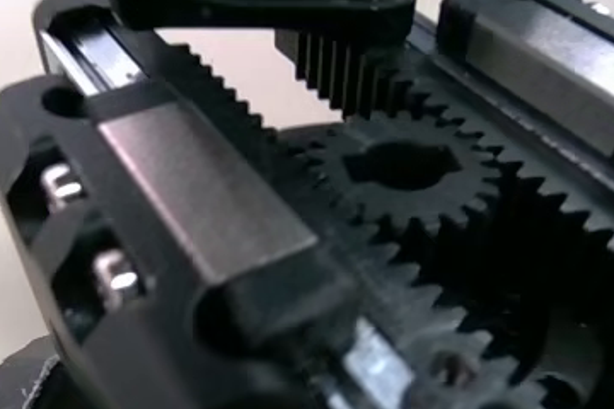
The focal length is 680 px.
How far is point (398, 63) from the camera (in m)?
0.075
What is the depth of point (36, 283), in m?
0.062
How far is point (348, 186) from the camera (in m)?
0.063
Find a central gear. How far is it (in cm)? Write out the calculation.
Position in the image: (394, 171)
Opposite edges: (318, 185), (494, 160)
Size in pixels = sqrt((494 - 318)^2 + (185 - 160)^2) = 178 px
Physical size ≈ 1.8 cm
Depth = focal length * physical size / size in pixels = 680 * 1.8 / 178 = 6.9 cm
